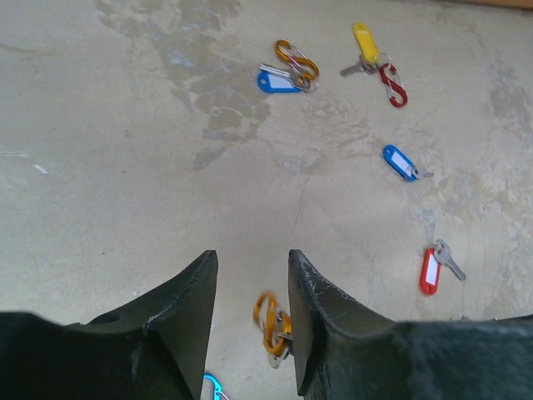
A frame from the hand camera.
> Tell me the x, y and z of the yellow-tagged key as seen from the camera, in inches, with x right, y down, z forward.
(4.0, -7.2, 13.9)
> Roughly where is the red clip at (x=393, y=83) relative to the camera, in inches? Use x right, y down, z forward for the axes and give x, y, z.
(5.3, -5.1, 13.9)
